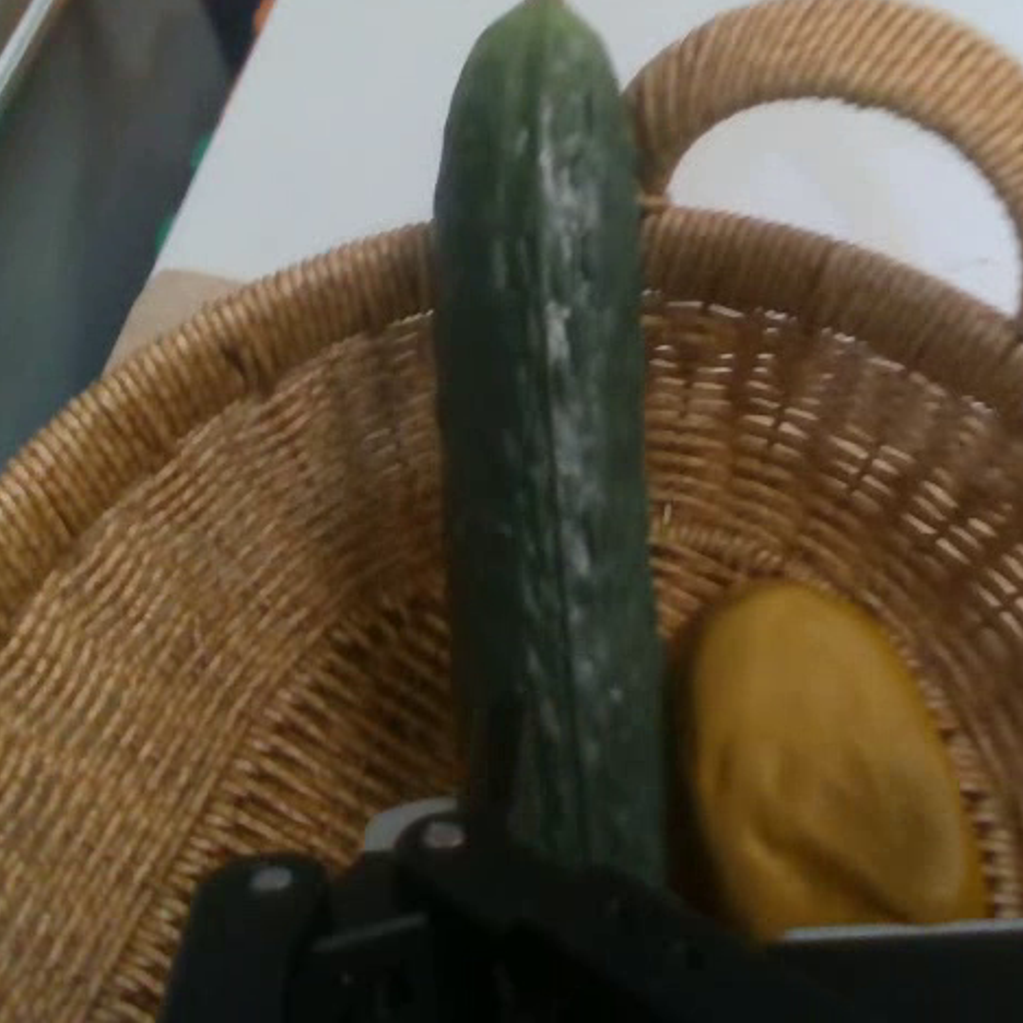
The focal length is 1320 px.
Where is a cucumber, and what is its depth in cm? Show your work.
Location: (538, 333)
Opposite edges: (441, 444), (642, 433)
Size in the image = sqrt((642 - 441)**2 + (444 - 433)**2) = 201 px
Real size ~ 3.8 cm
Distance = focal length * real size / size in the image = 1320 * 3.8 / 201 = 25.0 cm
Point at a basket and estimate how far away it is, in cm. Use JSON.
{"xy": [165, 663], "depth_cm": 29.4}
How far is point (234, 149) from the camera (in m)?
0.38
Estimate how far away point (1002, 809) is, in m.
0.29
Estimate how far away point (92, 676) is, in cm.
28.3
